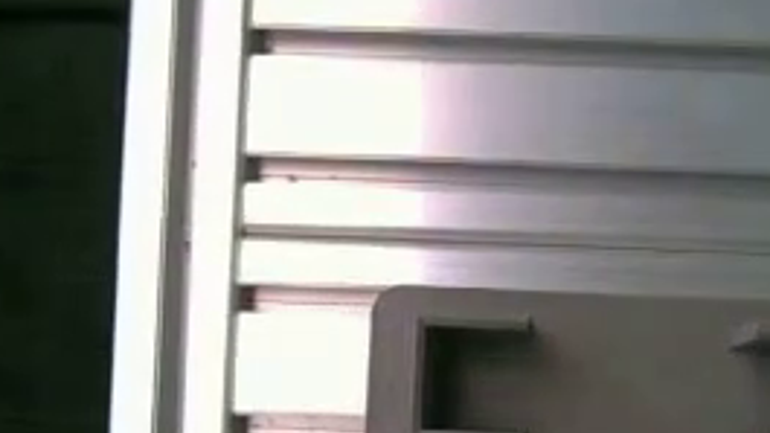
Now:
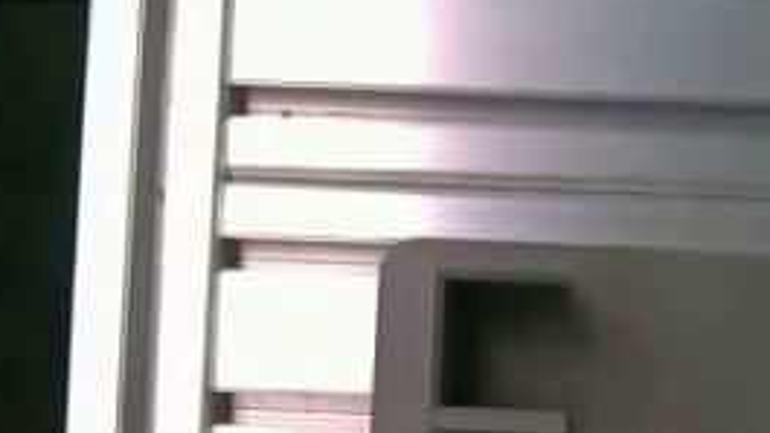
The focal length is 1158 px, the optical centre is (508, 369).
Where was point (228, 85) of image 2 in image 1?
[243, 155]
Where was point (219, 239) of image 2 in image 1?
[237, 285]
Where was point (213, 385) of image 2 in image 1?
[232, 408]
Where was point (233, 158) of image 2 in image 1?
[249, 217]
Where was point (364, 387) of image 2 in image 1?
[359, 411]
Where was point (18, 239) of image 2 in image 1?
[32, 250]
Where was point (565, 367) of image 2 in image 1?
[528, 394]
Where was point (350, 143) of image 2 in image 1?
[347, 204]
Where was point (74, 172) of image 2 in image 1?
[85, 186]
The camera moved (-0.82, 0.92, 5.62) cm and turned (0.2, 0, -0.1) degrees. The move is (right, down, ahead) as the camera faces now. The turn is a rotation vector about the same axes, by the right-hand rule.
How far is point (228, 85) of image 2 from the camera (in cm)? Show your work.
Same point in image 1: (243, 155)
Lens distortion: small
Without the rotation = (243, 155) rotated by (-0.2, 0, 0.1) degrees = (244, 159)
Shift in y = 159 - 85 = 74 px
Pixels from centre = 159 - 369 = -210 px
Depth = (focal length × move down - pixels from centre × move ahead) / shift = (1158 × 0.92 - (-210) × 5.62) / 74 = (1065.36 - (-1180.2)) / 74 = 2245.56 / 74 = 30.3 cm
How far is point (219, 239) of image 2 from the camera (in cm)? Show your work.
Same point in image 1: (237, 285)
Lens distortion: small
Without the rotation = (237, 285) rotated by (-0.2, 0, 0.1) degrees = (237, 289)
Shift in y = 289 - 239 = 50 px
Pixels from centre = 289 - 369 = -80 px
Depth = (focal length × move down - pixels from centre × move ahead) / shift = (1158 × 0.92 - (-80) × 5.62) / 50 = (1065.36 - (-449.6)) / 50 = 1514.96 / 50 = 30.3 cm
